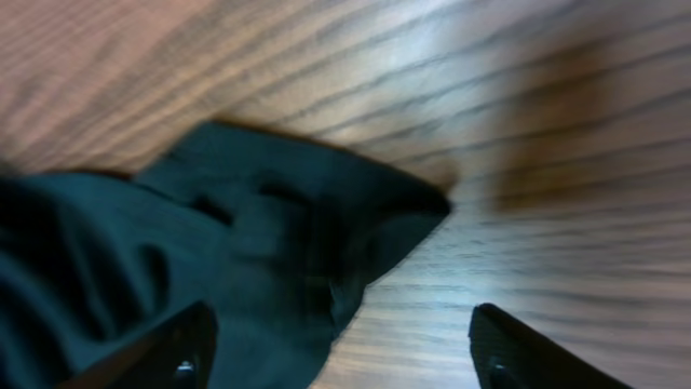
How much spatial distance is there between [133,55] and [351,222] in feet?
0.376

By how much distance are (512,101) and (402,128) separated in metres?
0.033

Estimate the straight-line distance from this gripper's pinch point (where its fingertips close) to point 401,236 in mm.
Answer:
43

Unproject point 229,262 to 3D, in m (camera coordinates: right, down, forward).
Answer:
(-0.051, 0.031, 0.159)

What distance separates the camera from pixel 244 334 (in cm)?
16.8

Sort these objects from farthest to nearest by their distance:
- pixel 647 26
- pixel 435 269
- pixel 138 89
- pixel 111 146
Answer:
1. pixel 111 146
2. pixel 138 89
3. pixel 435 269
4. pixel 647 26

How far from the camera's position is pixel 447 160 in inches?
4.49

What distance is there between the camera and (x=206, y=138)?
5.64 inches

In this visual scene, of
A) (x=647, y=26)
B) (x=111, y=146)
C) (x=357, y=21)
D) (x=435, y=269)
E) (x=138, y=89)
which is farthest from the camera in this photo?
(x=111, y=146)

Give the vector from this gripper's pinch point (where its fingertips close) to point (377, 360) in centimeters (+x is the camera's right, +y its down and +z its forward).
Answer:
(1.6, 4.1, 6.4)

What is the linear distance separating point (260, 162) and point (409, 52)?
0.229 feet

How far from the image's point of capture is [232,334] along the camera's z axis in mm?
170

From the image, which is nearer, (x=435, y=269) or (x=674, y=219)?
(x=674, y=219)

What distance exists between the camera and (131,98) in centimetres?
15.5

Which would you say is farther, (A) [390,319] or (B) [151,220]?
(B) [151,220]

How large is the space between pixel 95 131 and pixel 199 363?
14.3 centimetres

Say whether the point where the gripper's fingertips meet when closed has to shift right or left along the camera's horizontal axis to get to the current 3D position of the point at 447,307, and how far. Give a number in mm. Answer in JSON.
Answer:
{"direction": "right", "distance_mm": 41}

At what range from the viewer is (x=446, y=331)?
5.46 inches

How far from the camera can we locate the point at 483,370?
0.285 ft

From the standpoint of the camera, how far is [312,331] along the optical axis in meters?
0.161

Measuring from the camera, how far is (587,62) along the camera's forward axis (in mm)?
91

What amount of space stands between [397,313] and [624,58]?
0.112 meters

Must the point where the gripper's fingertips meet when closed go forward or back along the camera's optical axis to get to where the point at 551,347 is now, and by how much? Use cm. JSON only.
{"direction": "back", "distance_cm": 2.8}

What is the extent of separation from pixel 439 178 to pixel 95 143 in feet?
0.553

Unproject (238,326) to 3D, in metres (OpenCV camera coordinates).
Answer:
(-0.050, 0.064, 0.167)

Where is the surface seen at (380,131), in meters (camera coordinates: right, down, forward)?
(0.013, -0.021, 0.118)

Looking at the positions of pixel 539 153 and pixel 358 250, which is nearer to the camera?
pixel 539 153
